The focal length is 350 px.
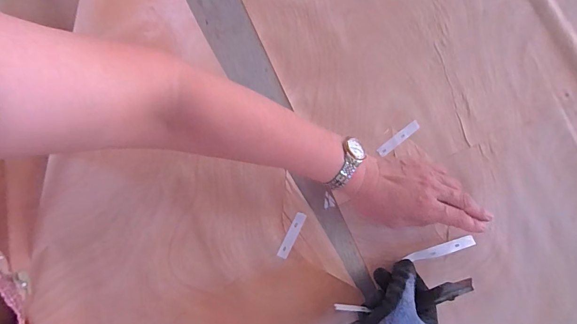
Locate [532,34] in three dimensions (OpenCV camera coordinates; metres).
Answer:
(0.344, -0.179, 0.486)

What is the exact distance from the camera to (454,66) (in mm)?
484

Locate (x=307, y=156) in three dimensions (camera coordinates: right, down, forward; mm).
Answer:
(20, -5, 351)

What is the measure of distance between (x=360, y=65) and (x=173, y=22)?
24.7 cm

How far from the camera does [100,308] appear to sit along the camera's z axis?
42.1 cm

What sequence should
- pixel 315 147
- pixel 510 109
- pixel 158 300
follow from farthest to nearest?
pixel 510 109
pixel 158 300
pixel 315 147

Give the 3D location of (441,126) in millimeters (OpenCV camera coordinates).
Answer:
(207, -49, 467)

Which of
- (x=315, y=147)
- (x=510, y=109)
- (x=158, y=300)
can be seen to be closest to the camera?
(x=315, y=147)

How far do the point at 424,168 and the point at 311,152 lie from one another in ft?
0.46

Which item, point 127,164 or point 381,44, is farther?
point 381,44

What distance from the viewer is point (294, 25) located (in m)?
0.49

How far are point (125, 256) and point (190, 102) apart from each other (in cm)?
25.7

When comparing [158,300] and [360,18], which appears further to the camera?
[360,18]

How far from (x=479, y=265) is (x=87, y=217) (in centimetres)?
49.6

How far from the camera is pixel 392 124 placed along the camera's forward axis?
1.530ft

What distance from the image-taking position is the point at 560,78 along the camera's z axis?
0.48 metres

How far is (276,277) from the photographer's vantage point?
0.43 meters

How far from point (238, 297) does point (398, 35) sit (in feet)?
1.35

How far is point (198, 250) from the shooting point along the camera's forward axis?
0.44 metres

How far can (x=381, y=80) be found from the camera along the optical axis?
1.542 ft

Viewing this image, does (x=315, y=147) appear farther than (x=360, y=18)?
No

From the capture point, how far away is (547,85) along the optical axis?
1.559 ft
